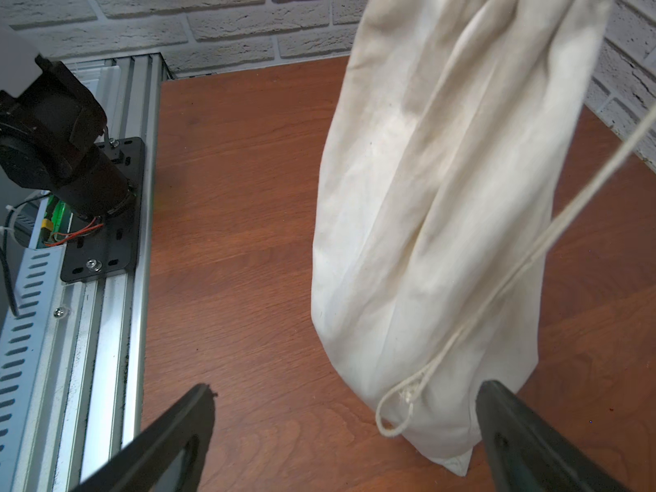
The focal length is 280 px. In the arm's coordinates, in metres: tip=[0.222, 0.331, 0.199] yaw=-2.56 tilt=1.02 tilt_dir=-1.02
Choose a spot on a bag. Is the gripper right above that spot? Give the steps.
Bag: at (465, 83)
Going straight down, the gripper lands at: (338, 416)
Offset right in the image ≈ 0.035 m
Offset up in the image ≈ 0.084 m
Image right, in the arm's axes = (cos(yaw), sin(yaw)) = (cos(-2.56), sin(-2.56)) = (-0.836, -0.549)
Image up, in the arm's axes = (-sin(yaw), cos(yaw)) = (0.549, -0.836)
Move = offset right × image right + offset up × image up = 0.035 × (-0.836, -0.549) + 0.084 × (0.549, -0.836) = (0.017, -0.089) m
New position = tip + move = (0.222, 0.331) + (0.017, -0.089) = (0.239, 0.242) m
Length of the move = √(0.017² + (-0.089)²) = 0.091 m
Lined up (within 0.02 m)? 0.091 ≥ 0.02, so no
